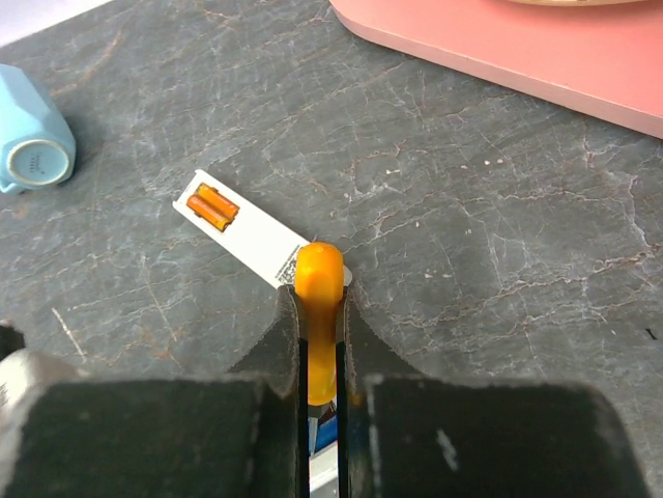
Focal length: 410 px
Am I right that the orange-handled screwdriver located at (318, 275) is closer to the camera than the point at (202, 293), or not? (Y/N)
Y
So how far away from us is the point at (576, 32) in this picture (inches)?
The distance between the lens and the point at (576, 32) is 8.5 in.
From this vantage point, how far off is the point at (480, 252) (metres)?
In this image, the depth of the point at (480, 252) is roughly 0.227 m.
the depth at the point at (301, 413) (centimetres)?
The point at (301, 413) is at a depth of 10.4 cm.
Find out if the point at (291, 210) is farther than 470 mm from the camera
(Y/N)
N
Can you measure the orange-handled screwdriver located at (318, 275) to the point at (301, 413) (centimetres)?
Taking depth into account, the orange-handled screwdriver located at (318, 275) and the point at (301, 413) are 4.0 cm apart.
